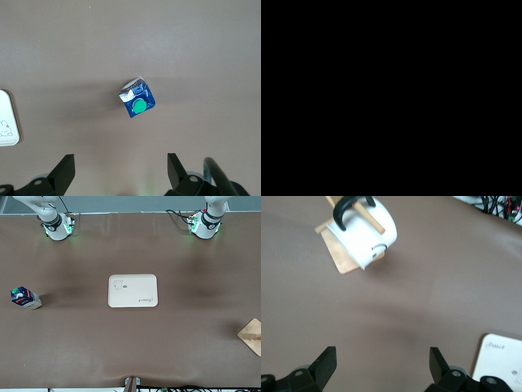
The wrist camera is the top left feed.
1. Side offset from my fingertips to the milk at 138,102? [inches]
1.1 in to the right
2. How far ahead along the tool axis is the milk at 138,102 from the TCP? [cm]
21.0 cm
